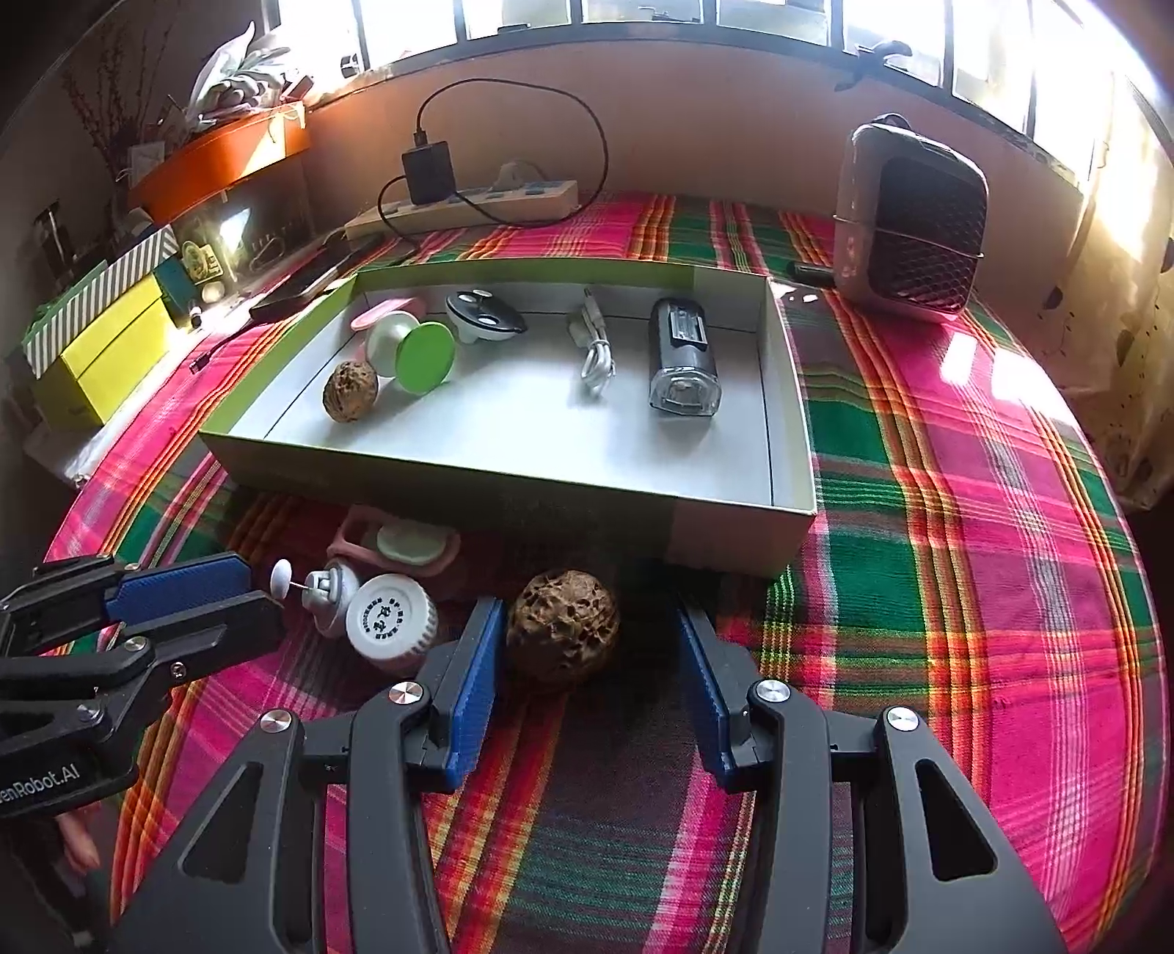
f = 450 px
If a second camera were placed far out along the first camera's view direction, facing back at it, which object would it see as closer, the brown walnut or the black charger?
The black charger.
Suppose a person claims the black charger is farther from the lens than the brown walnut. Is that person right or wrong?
Right.
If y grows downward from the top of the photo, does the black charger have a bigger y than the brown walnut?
No.
